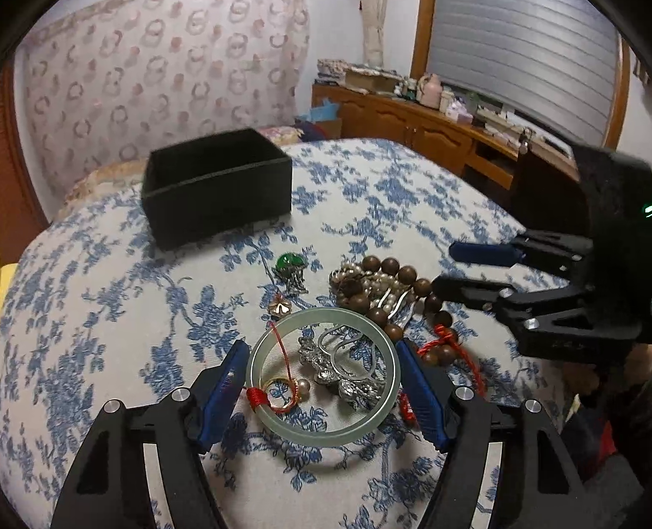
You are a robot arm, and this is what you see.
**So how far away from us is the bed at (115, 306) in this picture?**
146 millimetres.

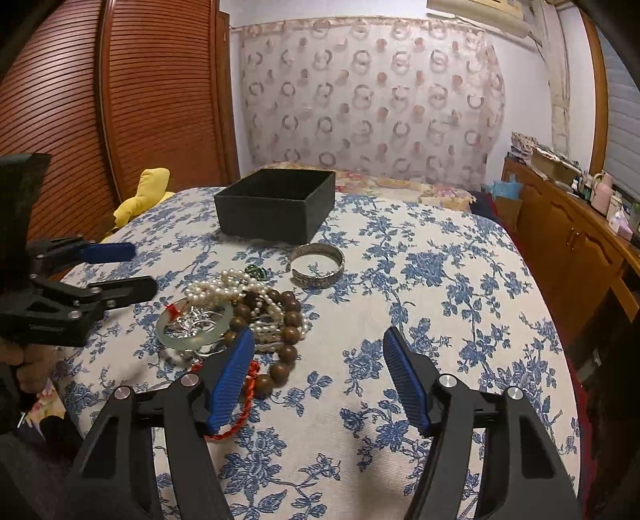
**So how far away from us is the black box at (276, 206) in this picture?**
266 millimetres.

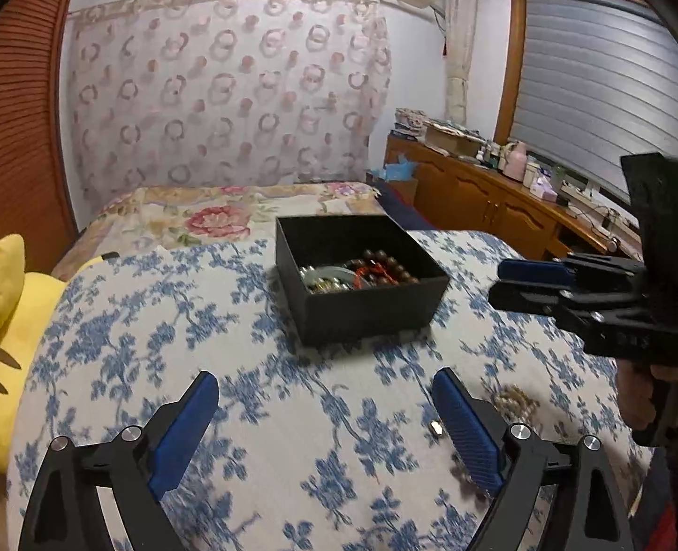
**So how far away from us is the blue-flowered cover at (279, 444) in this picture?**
155 millimetres.

